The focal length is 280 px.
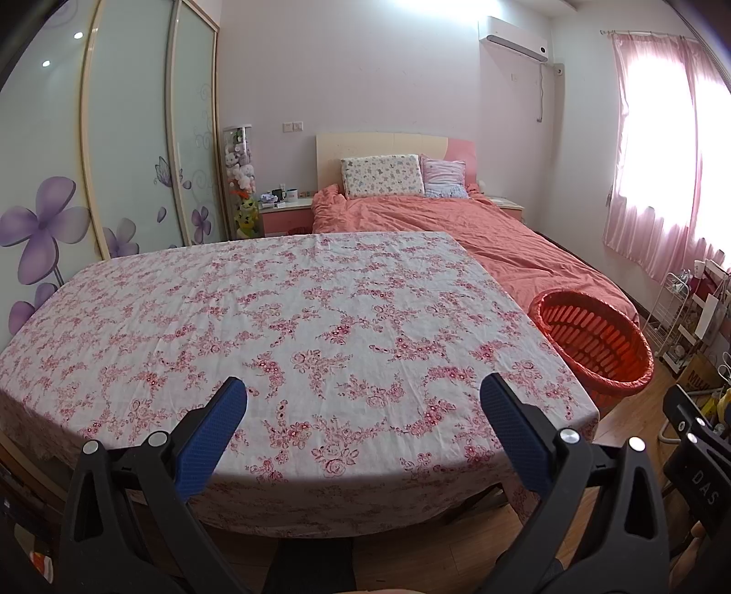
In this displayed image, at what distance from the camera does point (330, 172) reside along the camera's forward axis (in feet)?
7.324

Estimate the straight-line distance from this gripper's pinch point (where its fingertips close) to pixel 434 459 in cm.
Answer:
15.2

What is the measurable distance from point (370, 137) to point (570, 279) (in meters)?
1.938

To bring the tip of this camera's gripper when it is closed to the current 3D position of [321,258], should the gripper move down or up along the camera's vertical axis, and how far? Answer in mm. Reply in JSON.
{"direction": "up", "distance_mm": 116}

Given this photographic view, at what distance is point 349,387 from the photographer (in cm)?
28.9

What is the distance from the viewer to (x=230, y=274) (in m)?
0.510

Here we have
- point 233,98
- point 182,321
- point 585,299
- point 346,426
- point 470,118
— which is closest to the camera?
point 346,426

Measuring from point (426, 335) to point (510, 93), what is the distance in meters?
3.158

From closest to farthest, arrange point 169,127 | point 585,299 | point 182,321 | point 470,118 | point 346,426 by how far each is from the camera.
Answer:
point 346,426 < point 182,321 < point 585,299 < point 169,127 < point 470,118

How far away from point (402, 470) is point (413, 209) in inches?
75.97

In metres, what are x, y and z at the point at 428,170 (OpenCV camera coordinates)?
(0.563, -1.133, 2.256)

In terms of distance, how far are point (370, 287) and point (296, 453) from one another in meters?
0.302

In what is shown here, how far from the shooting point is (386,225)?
156.8 cm

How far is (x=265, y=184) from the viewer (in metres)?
2.292

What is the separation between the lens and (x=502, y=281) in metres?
1.019

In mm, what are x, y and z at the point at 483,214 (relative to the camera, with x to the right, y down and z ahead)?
(889, -637, 1915)

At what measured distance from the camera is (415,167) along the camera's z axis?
2.205 m

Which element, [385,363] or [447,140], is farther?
[447,140]

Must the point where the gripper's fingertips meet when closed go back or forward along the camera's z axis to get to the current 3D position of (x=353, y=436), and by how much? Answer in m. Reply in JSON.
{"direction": "forward", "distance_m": 0.109}

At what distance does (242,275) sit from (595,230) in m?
3.111

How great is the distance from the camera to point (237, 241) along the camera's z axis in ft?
2.186

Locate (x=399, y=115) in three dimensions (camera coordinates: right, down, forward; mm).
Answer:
(323, -1659, 2153)

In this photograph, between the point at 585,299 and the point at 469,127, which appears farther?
the point at 469,127

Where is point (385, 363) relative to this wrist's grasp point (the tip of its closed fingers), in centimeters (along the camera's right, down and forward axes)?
(2.5, 3.9, 19.1)

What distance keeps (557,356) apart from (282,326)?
0.387m

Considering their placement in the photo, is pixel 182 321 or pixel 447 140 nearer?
pixel 182 321

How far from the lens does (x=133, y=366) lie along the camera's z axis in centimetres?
28.2
